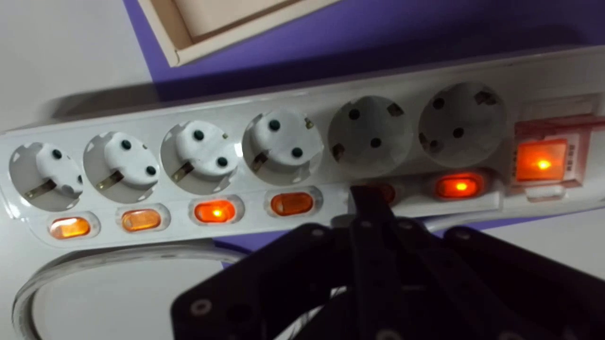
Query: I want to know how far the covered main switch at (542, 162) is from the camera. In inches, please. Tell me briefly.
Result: Estimated at 6.5 in.
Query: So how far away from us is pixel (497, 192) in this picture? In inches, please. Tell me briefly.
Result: It's roughly 6.7 in from the lens.
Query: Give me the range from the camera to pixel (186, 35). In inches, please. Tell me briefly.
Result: 7.2 in or so.
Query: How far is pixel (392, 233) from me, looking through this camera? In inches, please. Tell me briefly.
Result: About 4.9 in from the camera.
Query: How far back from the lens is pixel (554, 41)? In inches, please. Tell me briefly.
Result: Estimated at 7.1 in.
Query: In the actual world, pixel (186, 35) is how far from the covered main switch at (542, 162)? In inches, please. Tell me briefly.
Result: About 7.4 in apart.
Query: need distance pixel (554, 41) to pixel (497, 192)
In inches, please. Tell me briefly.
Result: approx 3.4 in
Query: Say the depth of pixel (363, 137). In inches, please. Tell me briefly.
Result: Around 7.1 in.
